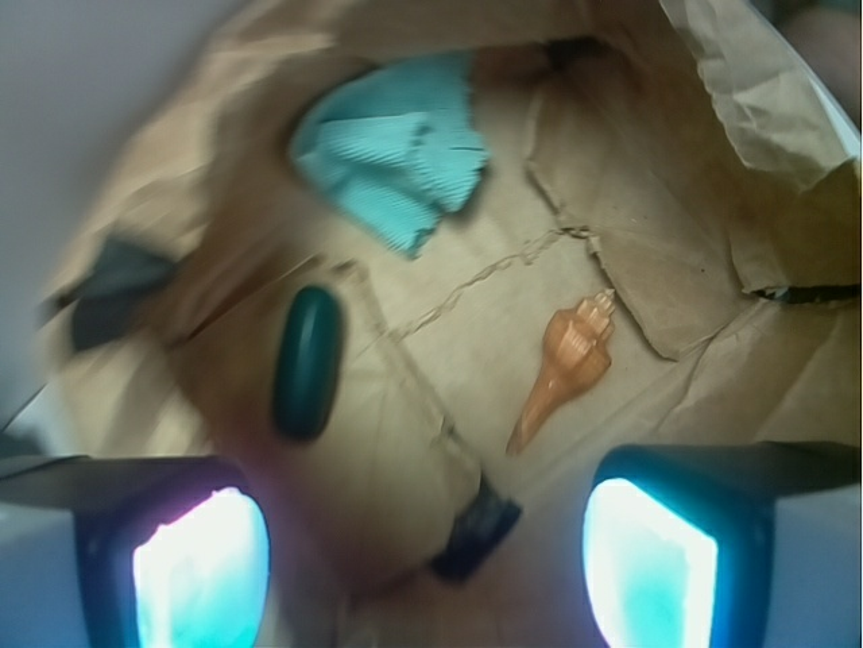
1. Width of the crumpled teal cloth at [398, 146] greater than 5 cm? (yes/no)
Yes
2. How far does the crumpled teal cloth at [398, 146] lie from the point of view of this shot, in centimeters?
19 cm.
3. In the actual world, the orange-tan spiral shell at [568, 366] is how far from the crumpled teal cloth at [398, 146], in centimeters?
Straight line: 12 cm.
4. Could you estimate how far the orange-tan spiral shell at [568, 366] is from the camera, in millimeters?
It's roughly 192 mm from the lens.
